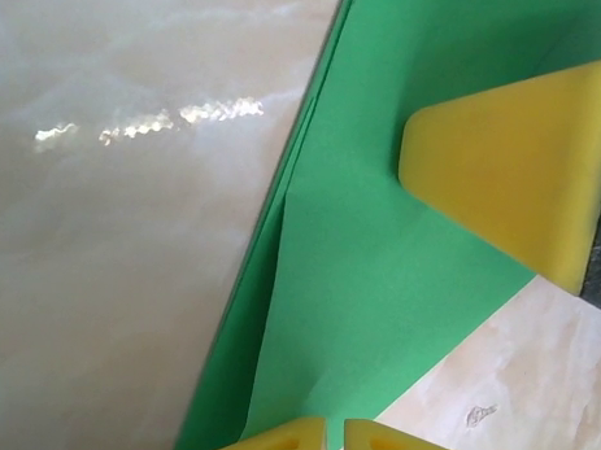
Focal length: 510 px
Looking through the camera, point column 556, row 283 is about 7 cm away.
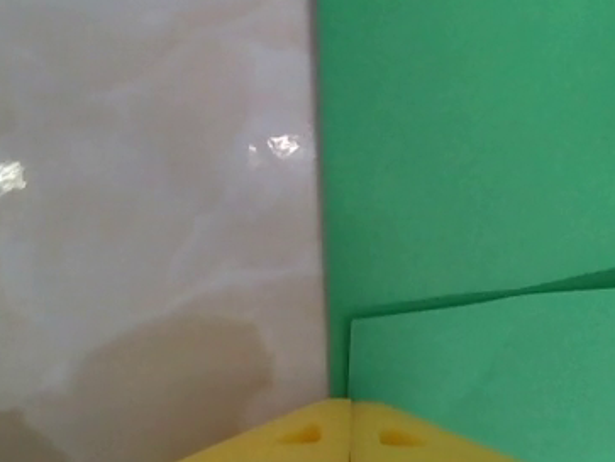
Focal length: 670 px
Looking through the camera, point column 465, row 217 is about 10 cm away.
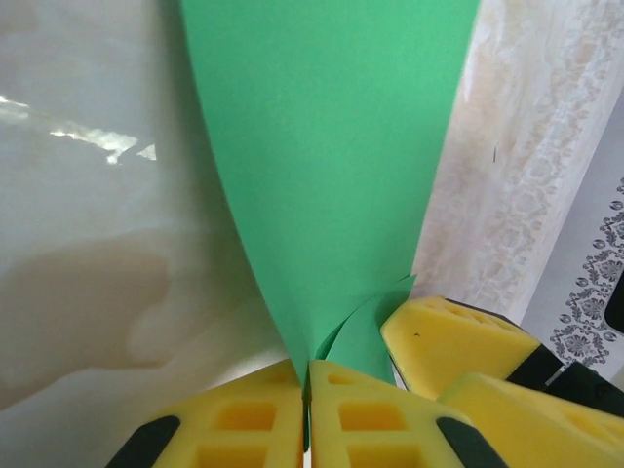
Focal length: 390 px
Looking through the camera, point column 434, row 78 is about 12 cm away.
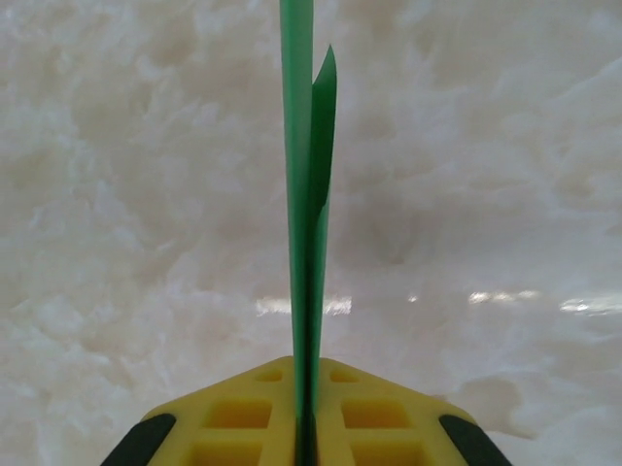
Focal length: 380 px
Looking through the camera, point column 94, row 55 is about 27 cm away.
